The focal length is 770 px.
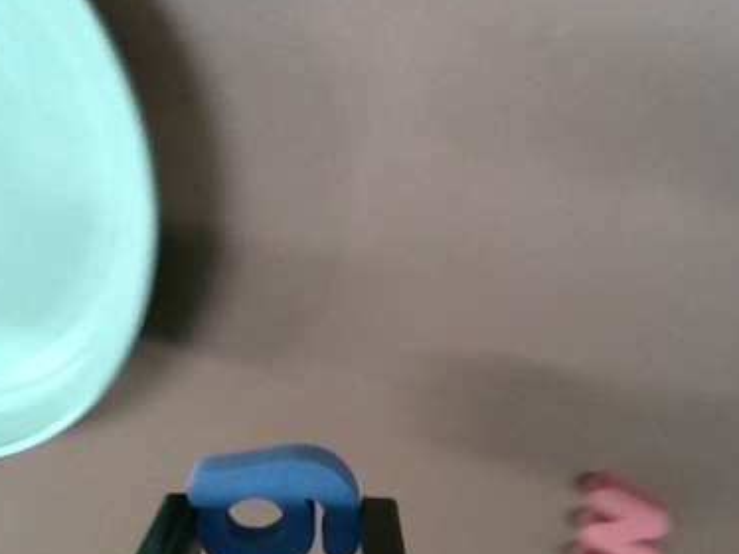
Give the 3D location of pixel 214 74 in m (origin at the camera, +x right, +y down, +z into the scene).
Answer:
(-0.045, -0.058, 0.216)

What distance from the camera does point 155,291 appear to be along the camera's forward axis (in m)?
0.25

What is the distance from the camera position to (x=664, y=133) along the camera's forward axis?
20.3 cm

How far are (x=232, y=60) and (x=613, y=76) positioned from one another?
0.338 feet

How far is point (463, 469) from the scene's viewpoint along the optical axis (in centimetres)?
25.2

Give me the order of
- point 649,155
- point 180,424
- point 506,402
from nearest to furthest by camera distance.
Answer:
point 649,155 < point 506,402 < point 180,424

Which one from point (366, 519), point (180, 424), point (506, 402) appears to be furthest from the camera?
point (180, 424)

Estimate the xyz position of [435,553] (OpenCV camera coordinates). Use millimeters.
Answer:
(23, 95, 266)

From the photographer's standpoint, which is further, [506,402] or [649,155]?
[506,402]

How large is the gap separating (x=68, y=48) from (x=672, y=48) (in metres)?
0.16

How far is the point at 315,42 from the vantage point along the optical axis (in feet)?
0.69

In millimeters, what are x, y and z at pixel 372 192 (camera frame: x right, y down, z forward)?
(1, -24, 222)

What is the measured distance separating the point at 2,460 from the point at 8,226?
0.10 meters

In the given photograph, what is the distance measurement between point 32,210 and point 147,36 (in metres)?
0.07

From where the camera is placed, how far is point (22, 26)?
215mm

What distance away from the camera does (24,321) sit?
0.25m

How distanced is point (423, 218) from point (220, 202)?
6.2 centimetres

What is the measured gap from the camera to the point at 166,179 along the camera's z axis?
23.0 cm

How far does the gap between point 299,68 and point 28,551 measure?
0.737 ft

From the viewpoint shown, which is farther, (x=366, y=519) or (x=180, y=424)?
(x=180, y=424)

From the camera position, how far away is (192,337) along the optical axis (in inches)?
9.84

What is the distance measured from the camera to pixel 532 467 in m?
0.25

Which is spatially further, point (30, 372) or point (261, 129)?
point (30, 372)
